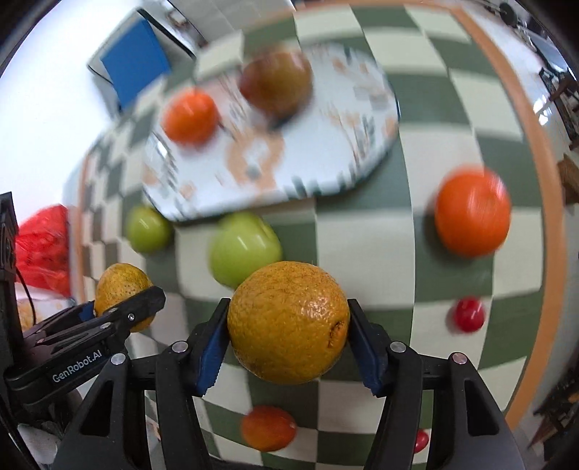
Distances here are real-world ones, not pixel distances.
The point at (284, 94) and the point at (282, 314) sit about 16 centimeters from each other.
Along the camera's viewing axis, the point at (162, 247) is 22 centimeters out.
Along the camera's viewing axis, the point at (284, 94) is 15 centimeters out.
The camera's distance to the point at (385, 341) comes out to 8 centimeters.
